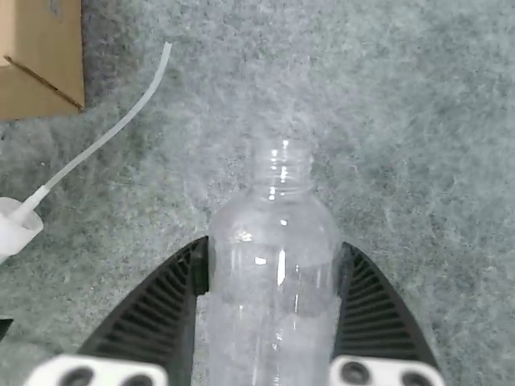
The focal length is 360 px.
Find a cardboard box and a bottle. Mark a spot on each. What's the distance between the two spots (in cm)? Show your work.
Cardboard box: at (42, 78), depth: about 14.3 cm
Bottle: at (260, 240), depth: about 13.4 cm
Gap across the image: about 10.7 cm
Depth gap = 14.3 - 13.4 = 0.9 cm
Total distance = sqrt(gap across the image^2 + depth gap^2) = sqrt(10.7^2 + 0.9^2) = 10.7 cm
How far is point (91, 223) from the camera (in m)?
0.177
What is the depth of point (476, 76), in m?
0.181
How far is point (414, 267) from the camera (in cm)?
17.2
